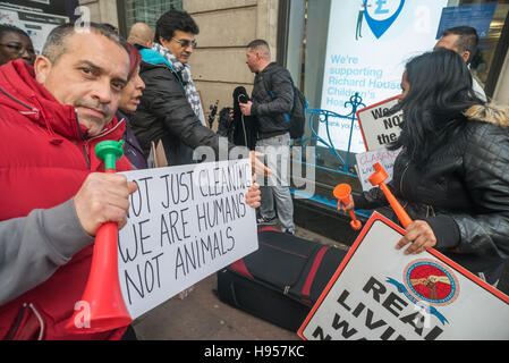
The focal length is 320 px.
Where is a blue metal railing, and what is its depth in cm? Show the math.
Position in the image: (329, 146)
Edges: (322, 203), (350, 96)
Span in the image = sqrt((350 - 322)^2 + (203 - 96)^2) = 111 px
Physical span ≈ 93.3 cm
Distance = focal length * physical span / span in the image = 320 * 93.3 / 111 = 269.0 cm
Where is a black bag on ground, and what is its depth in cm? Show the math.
Position in the image: (279, 278)
Edges: (220, 298), (346, 253)
Span in the image = sqrt((346 - 220)^2 + (298 - 253)^2) = 134 px
Physical span ≈ 65.0 cm
Distance = focal length * physical span / span in the image = 320 * 65.0 / 134 = 155.2 cm
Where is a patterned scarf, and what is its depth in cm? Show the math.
Position in the image: (185, 81)
Edges: (157, 43), (205, 125)
Span in the image = sqrt((205 - 157)^2 + (125 - 43)^2) = 95 px
Physical span ≈ 50.0 cm
Distance = focal length * physical span / span in the image = 320 * 50.0 / 95 = 168.4 cm
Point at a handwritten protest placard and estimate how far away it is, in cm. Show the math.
Position in the image: (183, 229)
Edges: (122, 295), (247, 159)
Span in the image = sqrt((247 - 122)^2 + (295 - 159)^2) = 185 px
Physical span ≈ 62.1 cm
Distance = focal length * physical span / span in the image = 320 * 62.1 / 185 = 107.4 cm
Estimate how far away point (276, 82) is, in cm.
219.0
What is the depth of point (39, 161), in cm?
78.5
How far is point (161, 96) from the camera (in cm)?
143.2
